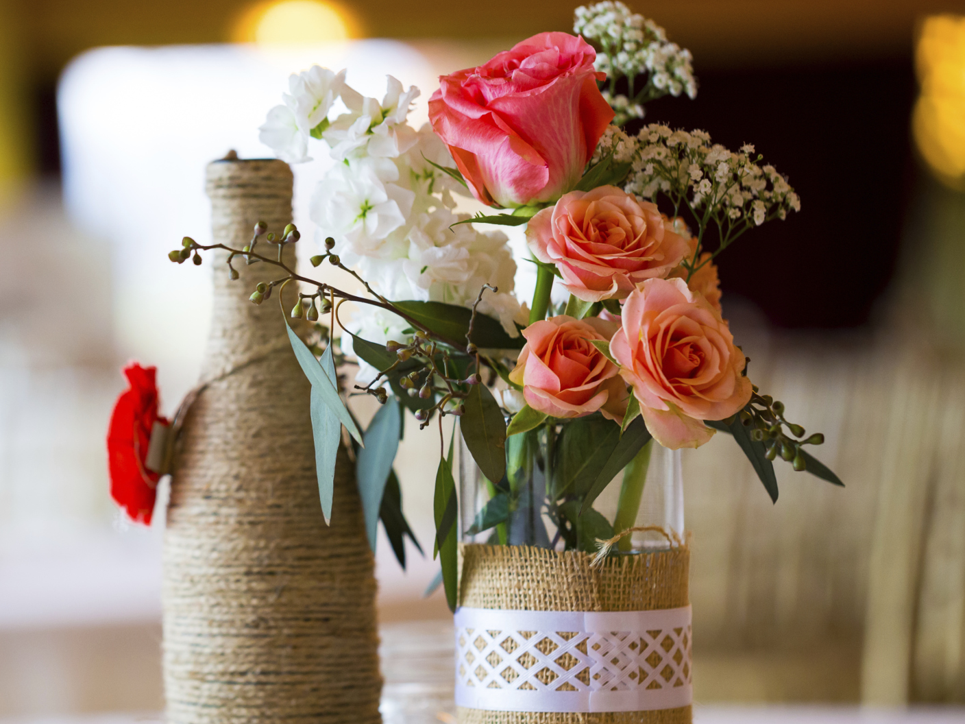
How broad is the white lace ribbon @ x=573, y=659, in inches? 1.5
